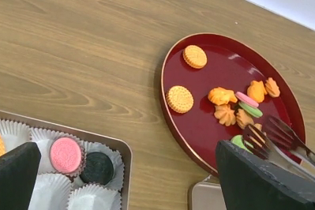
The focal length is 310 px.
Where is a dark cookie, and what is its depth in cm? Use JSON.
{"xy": [97, 168], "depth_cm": 37.9}
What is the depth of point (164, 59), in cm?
54.3
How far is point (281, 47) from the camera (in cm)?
70.7
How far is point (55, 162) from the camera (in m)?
0.362
